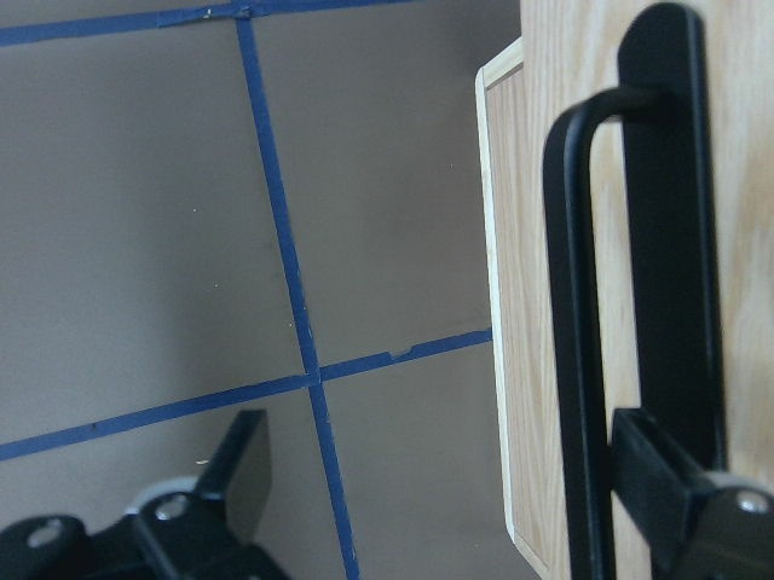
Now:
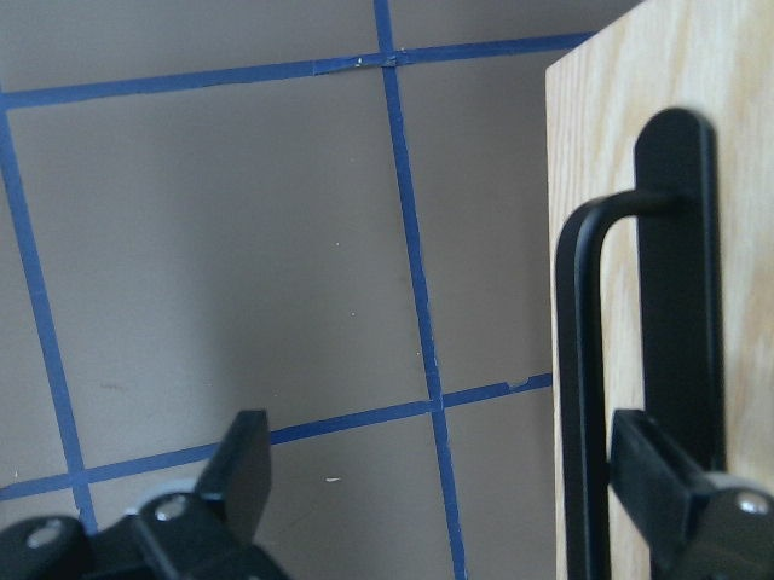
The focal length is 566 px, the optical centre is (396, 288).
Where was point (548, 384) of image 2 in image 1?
[433, 353]
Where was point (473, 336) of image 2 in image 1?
[349, 305]
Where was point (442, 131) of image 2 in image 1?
[304, 87]
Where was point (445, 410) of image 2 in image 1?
[323, 383]
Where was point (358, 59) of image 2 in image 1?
[207, 10]
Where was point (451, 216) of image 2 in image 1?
[320, 179]
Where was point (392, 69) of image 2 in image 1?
[246, 21]
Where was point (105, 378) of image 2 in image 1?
out of view
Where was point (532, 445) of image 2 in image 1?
[419, 417]
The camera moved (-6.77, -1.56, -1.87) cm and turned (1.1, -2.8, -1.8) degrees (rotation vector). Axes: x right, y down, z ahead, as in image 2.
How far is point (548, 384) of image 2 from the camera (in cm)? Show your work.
Same point in image 1: (433, 353)
Lens distortion: small
Without the rotation = (433, 353) rotated by (-1.1, 2.8, 1.8) degrees = (459, 366)
Shift in x = 459 - 548 = -89 px
Pixels from centre = 459 - 396 = 63 px
Depth = (focal length * move right - pixels from centre * move ahead) / shift = (566 * (-6.77) - 63 * (-1.87)) / (-89) = (-3831.82 - (-117.81)) / (-89) = -3714.01 / (-89) = 41.7 cm
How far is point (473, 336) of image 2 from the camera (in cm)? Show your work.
Same point in image 1: (349, 305)
Lens distortion: small
Without the rotation = (349, 305) rotated by (-1.1, 2.8, 1.8) degrees = (376, 315)
Shift in x = 376 - 473 = -97 px
Pixels from centre = 376 - 396 = -20 px
Depth = (focal length * move right - pixels from centre * move ahead) / shift = (566 * (-6.77) - (-20) * (-1.87)) / (-97) = (-3831.82 - 37.4) / (-97) = -3869.22 / (-97) = 39.9 cm
